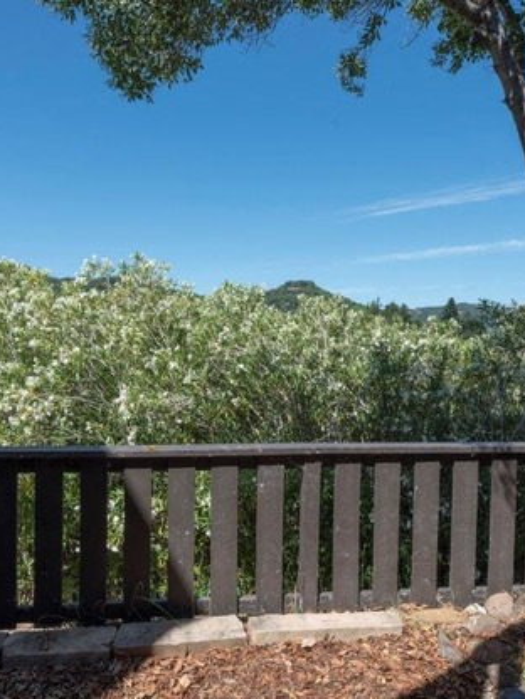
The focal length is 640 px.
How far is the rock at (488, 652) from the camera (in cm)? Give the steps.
Edge pixels: (470, 652), (507, 652)
Actual span ~ 14.5 cm
Span in the image = 507 - 470 = 37 px
Depth = focal length * actual span / span in the image = 640 * 14.5 / 37 = 250.8 cm
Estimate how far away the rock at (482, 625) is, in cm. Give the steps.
Edge pixels: (465, 624), (503, 624)
Actual span ~ 16.3 cm
Span in the image = 503 - 465 = 38 px
Depth = focal length * actual span / span in the image = 640 * 16.3 / 38 = 274.5 cm
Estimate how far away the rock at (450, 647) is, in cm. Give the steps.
Edge pixels: (436, 633), (463, 660)
Actual span ~ 14.9 cm
Span in the image = sqrt((463 - 436)**2 + (660 - 633)**2) = 38 px
Depth = focal length * actual span / span in the image = 640 * 14.9 / 38 = 250.9 cm
